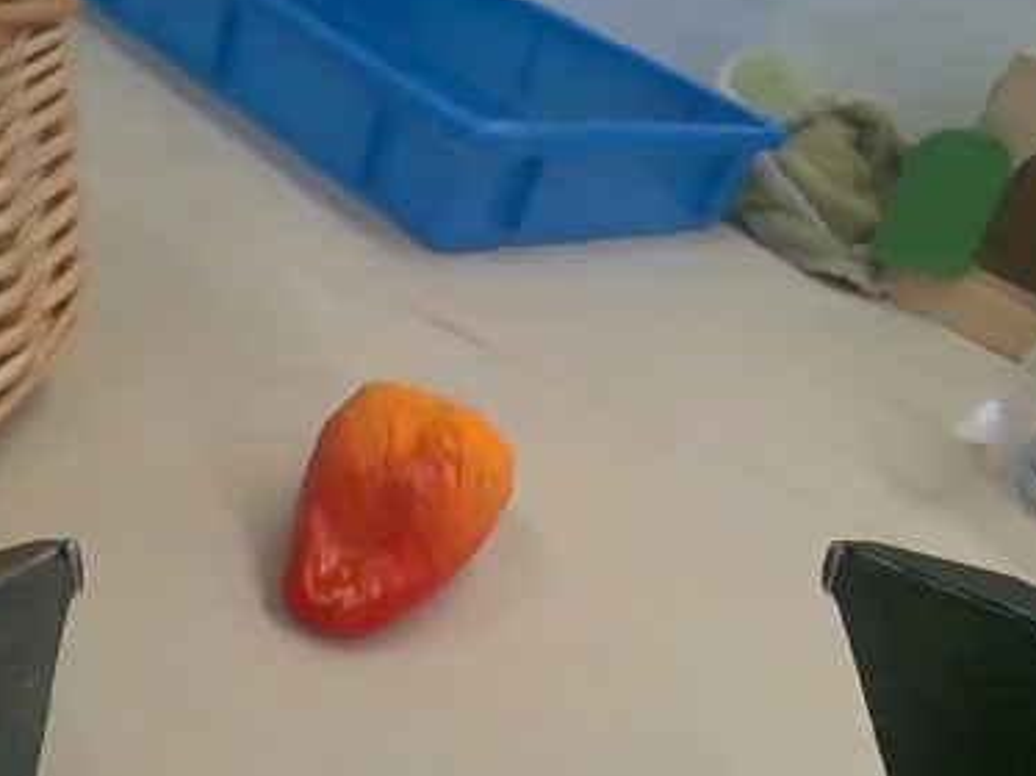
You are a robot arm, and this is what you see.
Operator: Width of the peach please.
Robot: 1.7 in
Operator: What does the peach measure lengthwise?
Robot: 2.4 in
